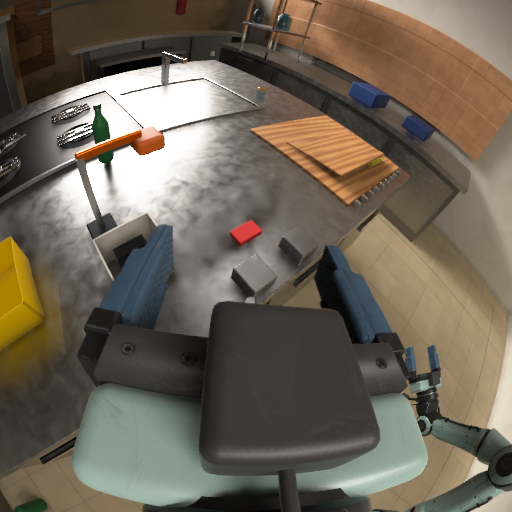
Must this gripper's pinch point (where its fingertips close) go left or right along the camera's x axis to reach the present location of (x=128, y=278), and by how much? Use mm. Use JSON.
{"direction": "left", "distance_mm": 50}

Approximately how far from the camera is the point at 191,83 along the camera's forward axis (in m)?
1.61

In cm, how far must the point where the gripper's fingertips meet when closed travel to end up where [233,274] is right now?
57.4

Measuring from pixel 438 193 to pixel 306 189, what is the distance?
6.085ft

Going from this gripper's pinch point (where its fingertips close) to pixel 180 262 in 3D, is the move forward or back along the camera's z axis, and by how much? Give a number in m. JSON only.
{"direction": "forward", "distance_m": 0.593}

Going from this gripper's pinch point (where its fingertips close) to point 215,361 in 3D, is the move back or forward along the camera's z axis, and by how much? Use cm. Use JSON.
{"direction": "back", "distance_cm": 11.6}

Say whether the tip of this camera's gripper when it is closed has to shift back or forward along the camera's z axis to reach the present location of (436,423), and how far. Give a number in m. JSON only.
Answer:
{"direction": "forward", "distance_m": 0.270}

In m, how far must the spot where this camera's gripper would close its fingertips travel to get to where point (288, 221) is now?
0.81

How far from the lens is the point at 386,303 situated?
1.97m

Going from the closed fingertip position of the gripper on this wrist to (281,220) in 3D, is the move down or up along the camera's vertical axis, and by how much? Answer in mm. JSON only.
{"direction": "up", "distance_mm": 132}

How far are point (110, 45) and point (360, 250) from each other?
13.224 feet

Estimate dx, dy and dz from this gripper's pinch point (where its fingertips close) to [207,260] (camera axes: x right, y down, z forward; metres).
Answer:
(-0.146, 0.016, 0.617)

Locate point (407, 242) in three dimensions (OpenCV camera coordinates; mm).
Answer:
(1711, -152, 2498)

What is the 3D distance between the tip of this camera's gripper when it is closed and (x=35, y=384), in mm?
743

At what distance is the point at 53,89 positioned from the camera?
92.55 inches

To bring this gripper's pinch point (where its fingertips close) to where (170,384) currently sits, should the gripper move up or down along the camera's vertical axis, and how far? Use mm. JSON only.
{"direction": "down", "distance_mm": 34}

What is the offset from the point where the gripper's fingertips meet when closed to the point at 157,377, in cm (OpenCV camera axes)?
(-2.1, 3.3, -10.1)

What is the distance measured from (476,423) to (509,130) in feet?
10.17

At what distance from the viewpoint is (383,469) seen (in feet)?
0.13

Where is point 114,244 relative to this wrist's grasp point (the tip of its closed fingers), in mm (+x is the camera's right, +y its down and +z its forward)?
(-405, -32, 494)
